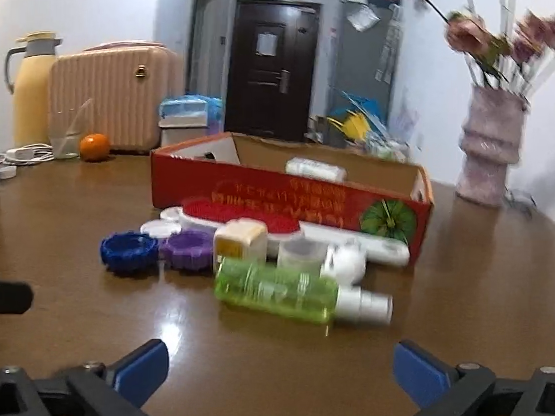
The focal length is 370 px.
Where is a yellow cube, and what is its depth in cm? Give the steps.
Location: (239, 238)
Edge pixels: (213, 239), (267, 241)
Size in the image = sqrt((267 - 213)**2 + (241 - 239)**2) = 54 px
True size ~ 4.5 cm
Distance from the camera = focal length * true size / size in the image = 370 * 4.5 / 54 = 30.8 cm
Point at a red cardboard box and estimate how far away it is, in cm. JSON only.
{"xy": [282, 196], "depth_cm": 38.9}
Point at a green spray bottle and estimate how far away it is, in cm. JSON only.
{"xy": [282, 291], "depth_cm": 25.9}
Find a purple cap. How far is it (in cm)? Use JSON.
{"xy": [187, 248], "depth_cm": 31.2}
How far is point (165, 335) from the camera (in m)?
0.235
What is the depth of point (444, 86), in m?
1.549
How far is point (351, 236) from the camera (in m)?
0.365
